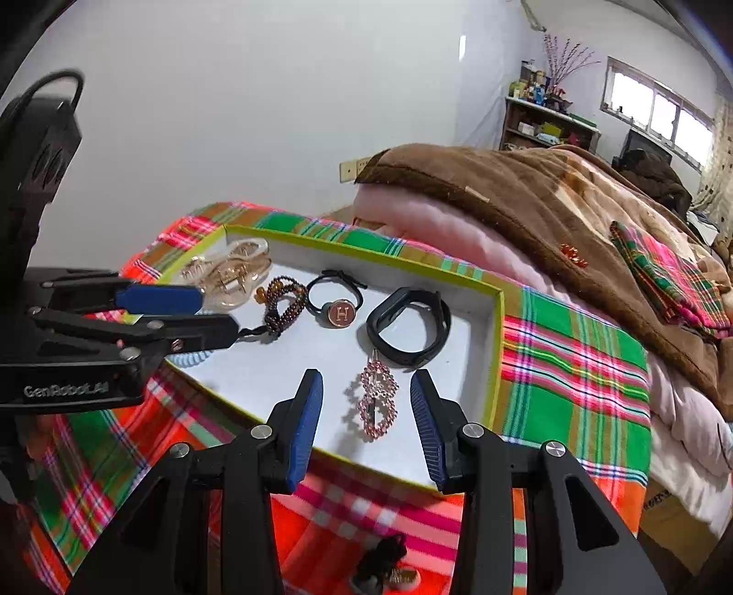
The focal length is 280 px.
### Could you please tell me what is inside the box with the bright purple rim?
The box's rim is actually yellow-green rather than purple, and it holds hair accessories and a black wristband.

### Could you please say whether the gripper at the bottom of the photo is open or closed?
It is open.

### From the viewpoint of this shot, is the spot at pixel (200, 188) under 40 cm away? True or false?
false

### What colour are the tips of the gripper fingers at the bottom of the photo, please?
The gripper fingertips are blue.

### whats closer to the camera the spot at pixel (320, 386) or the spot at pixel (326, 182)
spot at pixel (320, 386)

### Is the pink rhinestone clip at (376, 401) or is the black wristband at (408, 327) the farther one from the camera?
black wristband

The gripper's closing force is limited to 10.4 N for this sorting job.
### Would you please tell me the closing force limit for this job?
The closing force limit is 10.4 N.

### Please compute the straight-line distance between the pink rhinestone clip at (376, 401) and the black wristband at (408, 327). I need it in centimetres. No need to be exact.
7

